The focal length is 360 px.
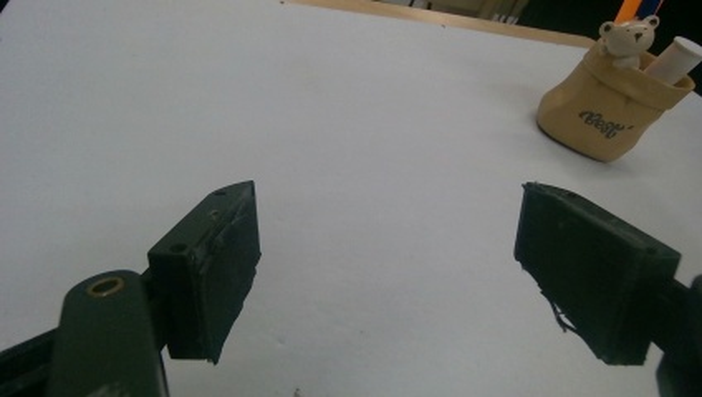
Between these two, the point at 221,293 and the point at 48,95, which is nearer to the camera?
the point at 221,293

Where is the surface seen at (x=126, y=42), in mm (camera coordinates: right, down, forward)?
(-161, -113, 257)

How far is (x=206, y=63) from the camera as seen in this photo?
0.865 ft

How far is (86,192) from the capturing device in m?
0.169

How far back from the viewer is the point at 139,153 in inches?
7.60

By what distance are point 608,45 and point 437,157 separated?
157 millimetres

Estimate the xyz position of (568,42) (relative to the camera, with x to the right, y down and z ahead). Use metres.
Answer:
(0.371, -0.267, 0.607)

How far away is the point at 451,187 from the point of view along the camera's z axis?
0.791 ft

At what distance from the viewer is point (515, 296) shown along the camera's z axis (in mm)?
193

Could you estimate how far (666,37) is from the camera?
104.6 centimetres

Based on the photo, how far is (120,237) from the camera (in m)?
0.159

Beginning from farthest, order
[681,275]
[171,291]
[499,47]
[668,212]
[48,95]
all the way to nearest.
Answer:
[499,47] → [668,212] → [681,275] → [48,95] → [171,291]

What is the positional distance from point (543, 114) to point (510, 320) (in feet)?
0.701

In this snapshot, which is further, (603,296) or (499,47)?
(499,47)

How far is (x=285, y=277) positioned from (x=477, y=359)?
96 mm

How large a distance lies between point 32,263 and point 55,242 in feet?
0.037

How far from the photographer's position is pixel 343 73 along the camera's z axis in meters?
0.306

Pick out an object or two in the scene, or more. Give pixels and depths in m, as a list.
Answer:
- white cylinder (674, 58): 0.272 m
